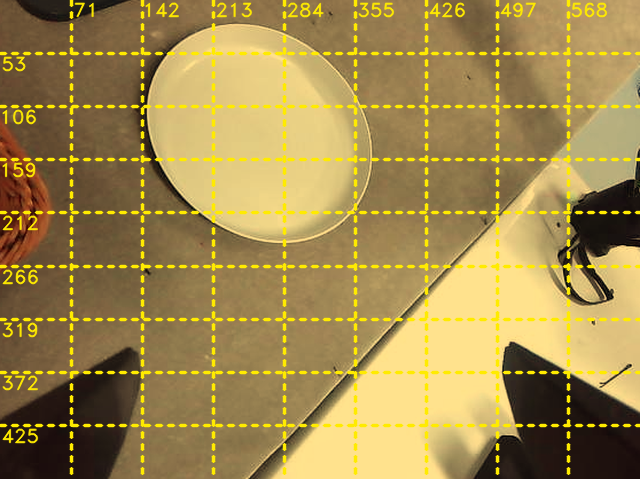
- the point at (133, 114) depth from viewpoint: 38.7 cm
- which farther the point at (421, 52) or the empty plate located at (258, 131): the point at (421, 52)
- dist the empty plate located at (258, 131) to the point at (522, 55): 36.3 cm
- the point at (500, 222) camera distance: 52.0 cm
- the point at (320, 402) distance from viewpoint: 39.2 cm
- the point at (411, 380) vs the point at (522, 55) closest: the point at (411, 380)
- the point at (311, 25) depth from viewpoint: 48.4 cm
